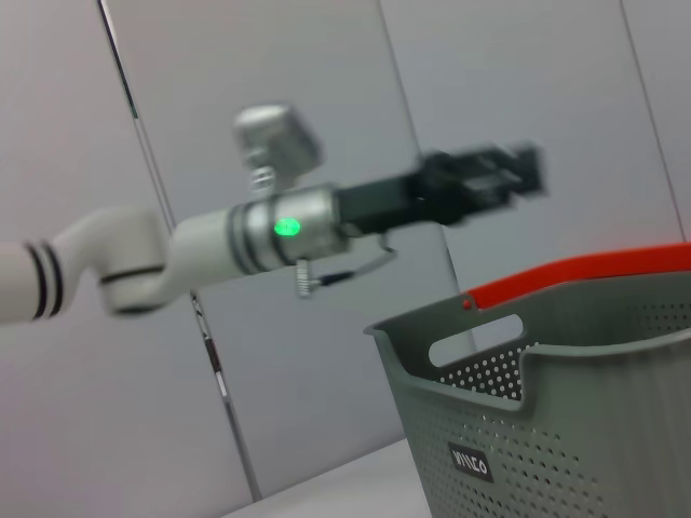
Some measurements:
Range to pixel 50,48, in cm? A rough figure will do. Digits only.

82

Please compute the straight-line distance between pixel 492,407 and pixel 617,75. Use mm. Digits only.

365

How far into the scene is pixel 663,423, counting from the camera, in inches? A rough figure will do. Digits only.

12

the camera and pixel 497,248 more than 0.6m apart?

yes

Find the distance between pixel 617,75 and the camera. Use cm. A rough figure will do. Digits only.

61

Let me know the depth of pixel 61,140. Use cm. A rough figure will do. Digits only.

82

